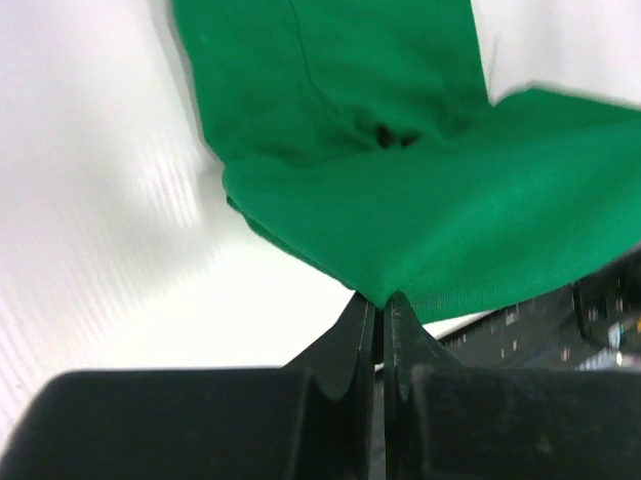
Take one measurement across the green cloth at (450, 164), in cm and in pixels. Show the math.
Real size ≈ 26.7 cm
Endpoints: (180, 34), (626, 249)
Apparent size = √((626 − 180)² + (249 − 34)²) = 495 px
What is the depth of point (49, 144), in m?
0.23
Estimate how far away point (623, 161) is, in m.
0.21
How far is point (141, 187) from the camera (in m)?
0.26
